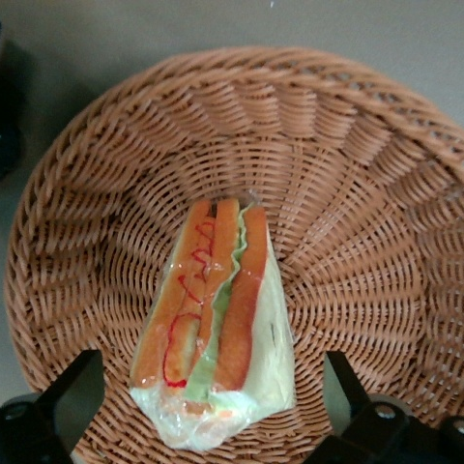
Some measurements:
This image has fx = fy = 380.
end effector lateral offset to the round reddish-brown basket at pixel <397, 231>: Right 11 centimetres.
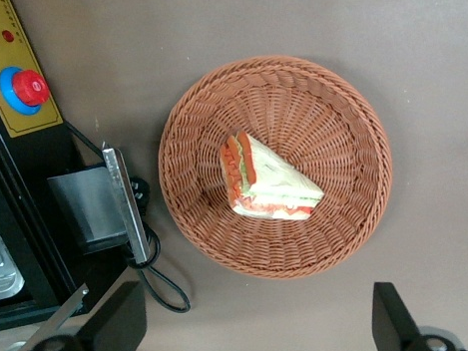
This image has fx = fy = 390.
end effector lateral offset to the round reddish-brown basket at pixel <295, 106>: Right 2 centimetres.
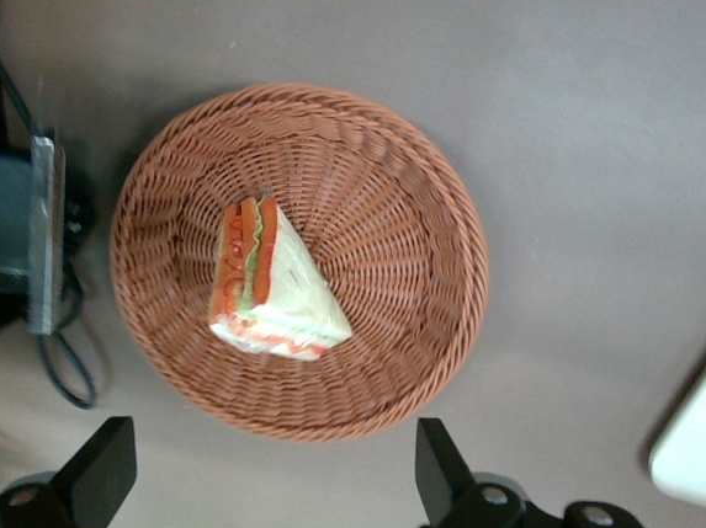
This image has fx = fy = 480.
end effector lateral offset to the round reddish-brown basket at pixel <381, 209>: Right 7 centimetres.
